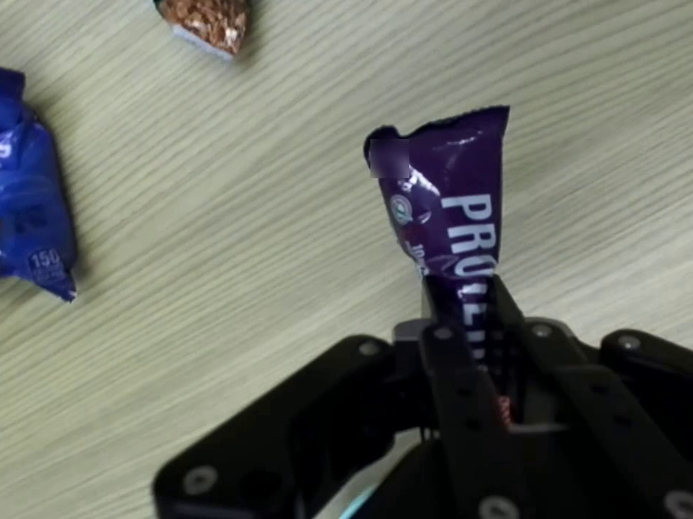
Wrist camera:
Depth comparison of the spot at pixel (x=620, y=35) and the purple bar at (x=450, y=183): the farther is the spot at pixel (x=620, y=35).
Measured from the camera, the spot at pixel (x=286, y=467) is 9cm away.
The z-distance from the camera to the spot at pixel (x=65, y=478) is 34cm.
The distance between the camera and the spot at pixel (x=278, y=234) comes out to 29cm.
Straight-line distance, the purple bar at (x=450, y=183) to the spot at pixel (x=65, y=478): 32cm.
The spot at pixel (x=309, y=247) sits 28cm from the camera.
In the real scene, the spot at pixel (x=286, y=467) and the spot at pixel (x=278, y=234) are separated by 21cm, point to point.
